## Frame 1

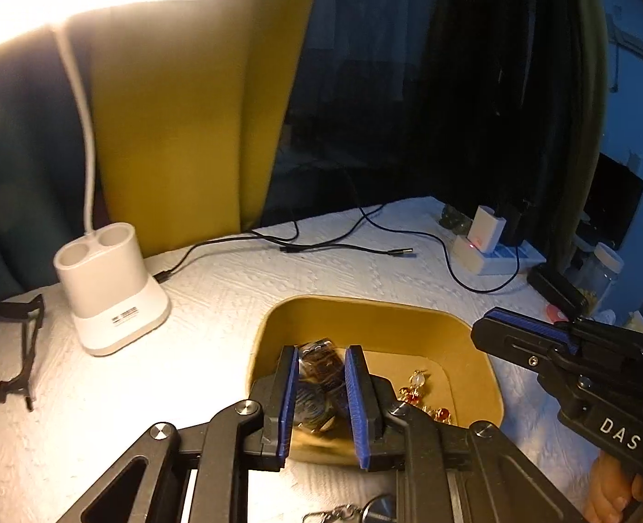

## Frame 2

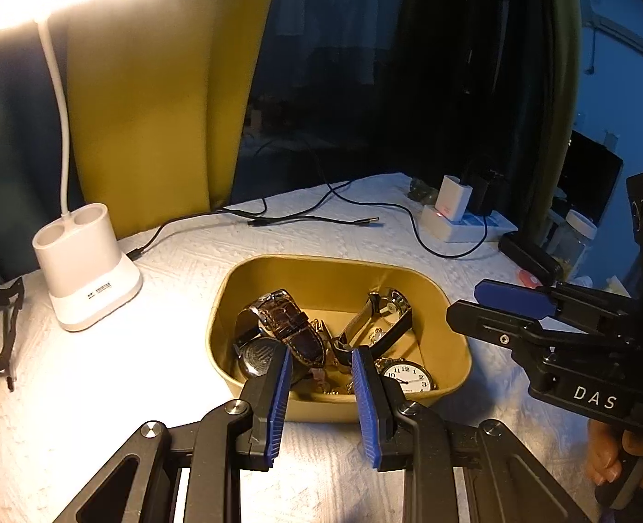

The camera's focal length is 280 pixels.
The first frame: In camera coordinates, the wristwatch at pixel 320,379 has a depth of 14 centimeters.
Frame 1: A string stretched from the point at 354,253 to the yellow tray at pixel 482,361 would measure 23 centimeters.
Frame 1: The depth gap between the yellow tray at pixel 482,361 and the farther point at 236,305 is 9 centimeters.
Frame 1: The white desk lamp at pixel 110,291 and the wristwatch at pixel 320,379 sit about 22 centimeters from each other.
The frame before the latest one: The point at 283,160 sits 62 centimeters from the camera.
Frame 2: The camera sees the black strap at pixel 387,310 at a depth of 23 centimeters.
